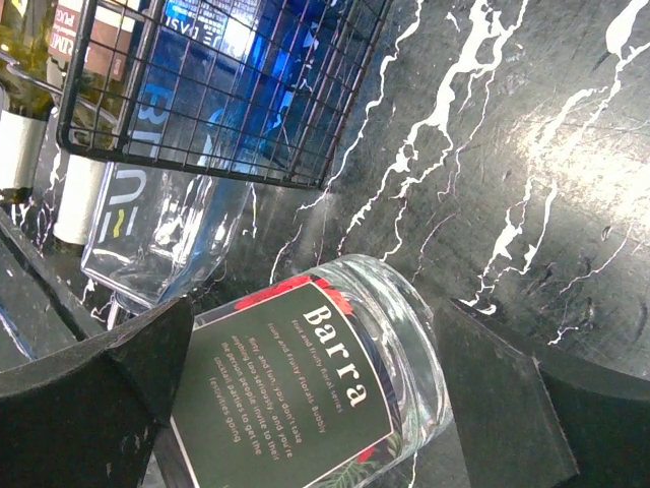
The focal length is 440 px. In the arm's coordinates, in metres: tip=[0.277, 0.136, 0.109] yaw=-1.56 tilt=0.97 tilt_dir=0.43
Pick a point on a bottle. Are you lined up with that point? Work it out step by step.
Bottle: at (13, 22)
Where the gripper would land if lowered vertically: (406, 281)
Error right in the picture ≈ -0.229 m
Error up in the picture ≈ 0.161 m
Picture right, in the arm's axes = (cos(yaw), sin(yaw)) = (cos(-1.56), sin(-1.56)) = (0.011, -1.000)
Picture up, in the arm's axes = (-sin(yaw), cos(yaw)) = (1.000, 0.011)
Move = error right × picture right + error up × picture up = -0.229 × (0.011, -1.000) + 0.161 × (1.000, 0.011) = (0.158, 0.231) m
New position = tip + move = (0.277, 0.136) + (0.158, 0.231) = (0.435, 0.367) m
Distance to move = √(0.158² + 0.231²) = 0.280 m
Lined up (within 0.02 m)? 0.280 ≥ 0.02, so no
